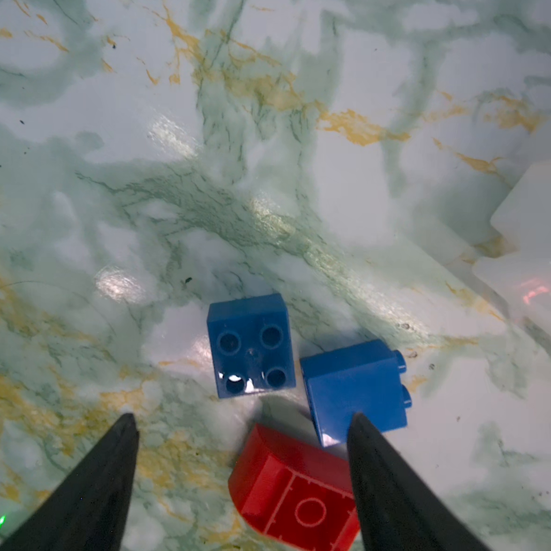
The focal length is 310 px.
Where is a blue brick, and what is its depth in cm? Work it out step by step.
Position in the image: (247, 323)
Endpoints: (211, 351), (290, 339)
Size in pixels = √((290 − 211)² + (351 − 339)²) = 80 px
Actual size ≈ 3.1 cm
Depth = focal length × actual size ÷ size in pixels = 310 × 3.1 ÷ 80 = 12.0 cm
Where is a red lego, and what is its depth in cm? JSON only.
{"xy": [291, 485], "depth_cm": 13.3}
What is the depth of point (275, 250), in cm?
13.8
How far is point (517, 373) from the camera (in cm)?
15.0
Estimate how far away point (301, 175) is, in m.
0.133
